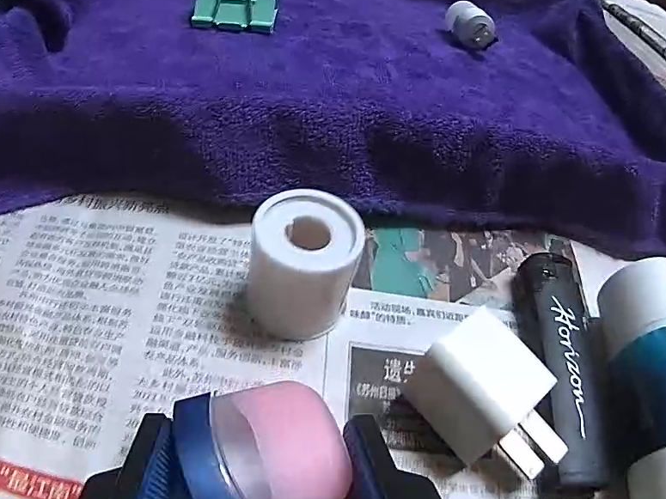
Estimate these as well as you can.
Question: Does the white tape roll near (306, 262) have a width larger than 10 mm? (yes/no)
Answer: yes

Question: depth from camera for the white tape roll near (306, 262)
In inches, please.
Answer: 4.9 in

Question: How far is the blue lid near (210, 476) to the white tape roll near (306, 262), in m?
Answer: 0.055 m

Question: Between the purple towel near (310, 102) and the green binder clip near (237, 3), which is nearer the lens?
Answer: the purple towel

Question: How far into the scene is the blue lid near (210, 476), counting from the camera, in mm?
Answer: 99 mm

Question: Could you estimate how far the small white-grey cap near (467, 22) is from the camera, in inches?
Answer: 9.6 in

